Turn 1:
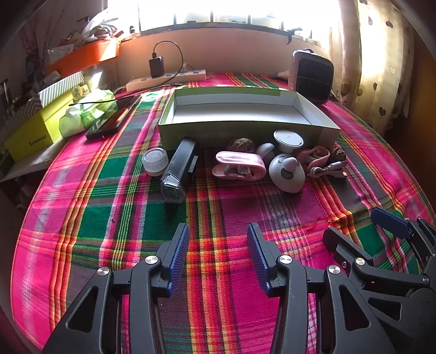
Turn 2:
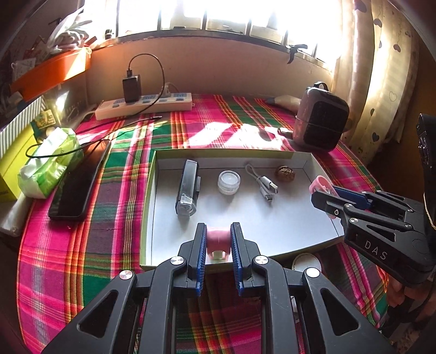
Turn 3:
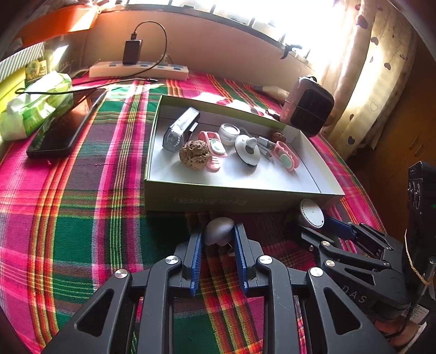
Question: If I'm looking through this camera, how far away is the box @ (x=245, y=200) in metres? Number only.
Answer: 0.133

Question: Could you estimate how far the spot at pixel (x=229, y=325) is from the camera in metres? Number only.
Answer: 0.087

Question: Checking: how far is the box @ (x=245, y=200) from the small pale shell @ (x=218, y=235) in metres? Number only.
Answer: 0.038

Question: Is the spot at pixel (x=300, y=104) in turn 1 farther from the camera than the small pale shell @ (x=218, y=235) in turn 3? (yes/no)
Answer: Yes.

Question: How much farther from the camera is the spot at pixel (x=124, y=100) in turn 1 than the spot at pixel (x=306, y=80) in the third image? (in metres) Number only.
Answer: 0.044

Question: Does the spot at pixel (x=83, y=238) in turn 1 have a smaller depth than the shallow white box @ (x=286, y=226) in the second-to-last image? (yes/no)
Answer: Yes.

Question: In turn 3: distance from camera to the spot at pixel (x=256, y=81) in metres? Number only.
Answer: 0.536

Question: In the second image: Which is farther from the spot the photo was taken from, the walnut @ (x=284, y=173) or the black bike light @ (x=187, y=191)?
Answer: walnut

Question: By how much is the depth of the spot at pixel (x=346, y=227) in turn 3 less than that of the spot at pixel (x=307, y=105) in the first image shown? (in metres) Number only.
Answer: 0.107

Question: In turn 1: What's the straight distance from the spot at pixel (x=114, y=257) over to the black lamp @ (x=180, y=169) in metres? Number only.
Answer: 0.093

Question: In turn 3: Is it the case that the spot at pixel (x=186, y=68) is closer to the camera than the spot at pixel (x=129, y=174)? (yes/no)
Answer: No.

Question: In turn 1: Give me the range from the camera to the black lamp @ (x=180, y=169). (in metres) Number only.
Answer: 0.137

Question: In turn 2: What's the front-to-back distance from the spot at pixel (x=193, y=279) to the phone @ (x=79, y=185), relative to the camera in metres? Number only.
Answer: 0.112

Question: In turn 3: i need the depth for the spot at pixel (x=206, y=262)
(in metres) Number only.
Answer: 0.115

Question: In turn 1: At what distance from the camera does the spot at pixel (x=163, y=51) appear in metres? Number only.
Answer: 0.459

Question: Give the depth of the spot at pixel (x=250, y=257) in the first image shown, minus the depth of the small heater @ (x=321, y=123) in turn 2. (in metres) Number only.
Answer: -0.154

